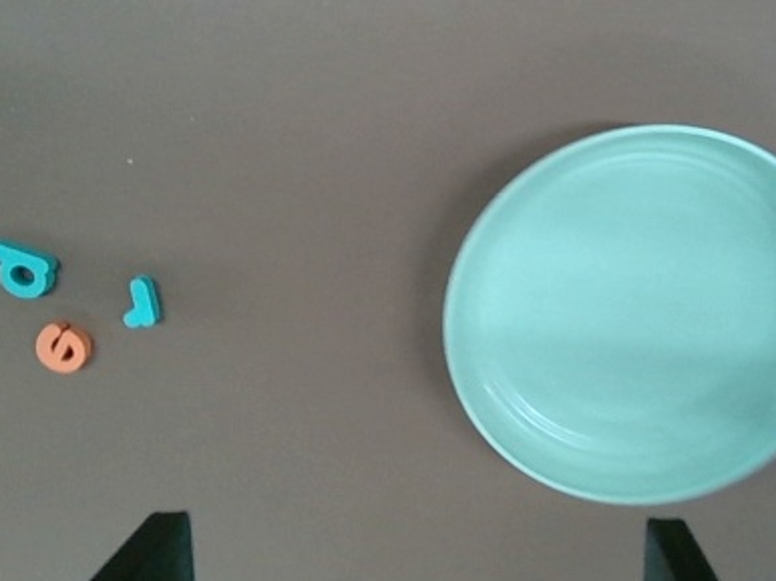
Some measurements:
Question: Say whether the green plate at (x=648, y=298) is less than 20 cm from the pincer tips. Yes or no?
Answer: no

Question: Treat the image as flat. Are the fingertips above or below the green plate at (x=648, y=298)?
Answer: below

